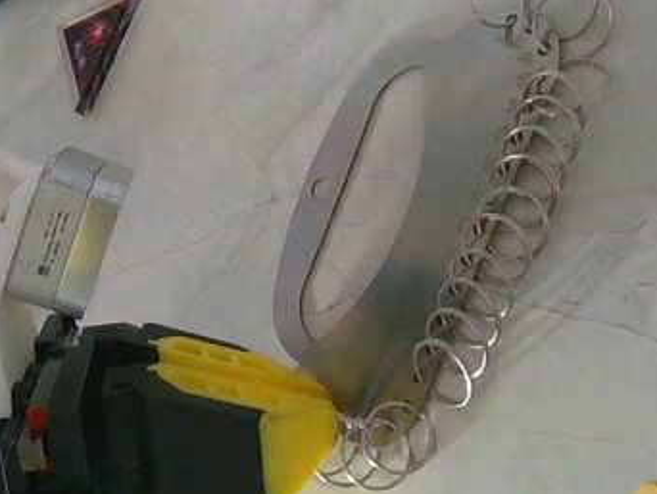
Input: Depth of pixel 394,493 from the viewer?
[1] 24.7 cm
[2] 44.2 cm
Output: 1
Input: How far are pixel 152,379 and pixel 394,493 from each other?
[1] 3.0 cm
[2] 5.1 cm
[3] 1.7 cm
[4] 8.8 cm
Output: 4
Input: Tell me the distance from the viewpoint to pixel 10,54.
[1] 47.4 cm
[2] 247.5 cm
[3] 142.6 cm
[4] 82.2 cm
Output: 1
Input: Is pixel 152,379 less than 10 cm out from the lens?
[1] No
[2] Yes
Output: 1
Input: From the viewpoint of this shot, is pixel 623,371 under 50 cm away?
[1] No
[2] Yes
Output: 2
